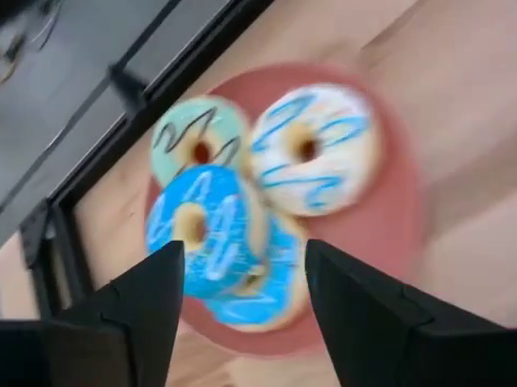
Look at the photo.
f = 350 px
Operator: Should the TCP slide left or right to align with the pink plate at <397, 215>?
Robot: right
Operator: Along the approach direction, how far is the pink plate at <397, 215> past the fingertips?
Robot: 85 mm
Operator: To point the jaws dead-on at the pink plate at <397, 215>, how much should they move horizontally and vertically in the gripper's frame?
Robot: 93 mm right, 22 mm down
